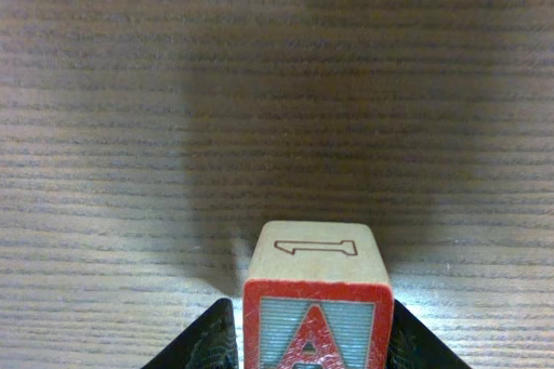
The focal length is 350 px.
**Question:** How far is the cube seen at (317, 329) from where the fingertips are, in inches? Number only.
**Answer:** 1.0

